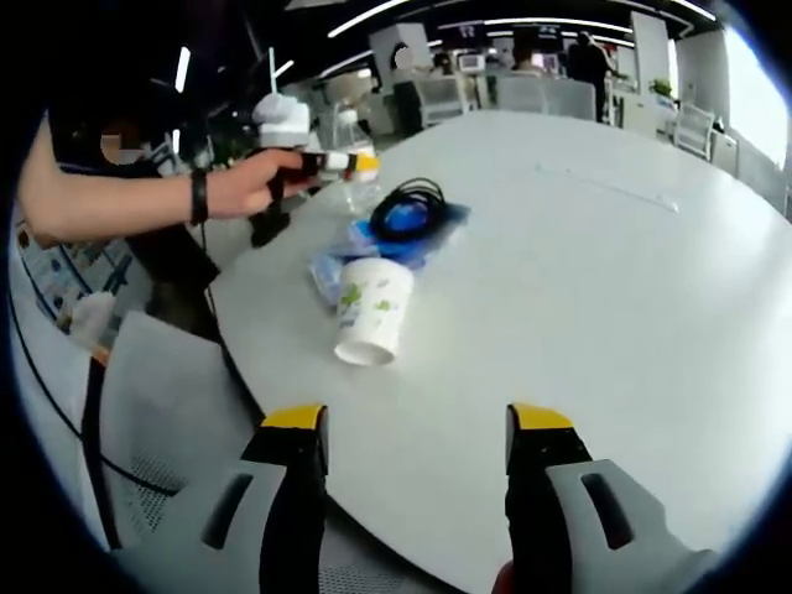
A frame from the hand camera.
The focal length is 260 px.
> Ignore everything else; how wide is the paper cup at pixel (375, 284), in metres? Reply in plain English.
The paper cup at pixel (375, 284) measures 0.057 m across.
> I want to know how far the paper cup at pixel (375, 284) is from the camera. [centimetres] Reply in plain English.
The camera sees the paper cup at pixel (375, 284) at a depth of 22.4 cm.
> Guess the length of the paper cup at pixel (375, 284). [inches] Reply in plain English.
Taking its longest dimension, the paper cup at pixel (375, 284) measures about 3.9 in.
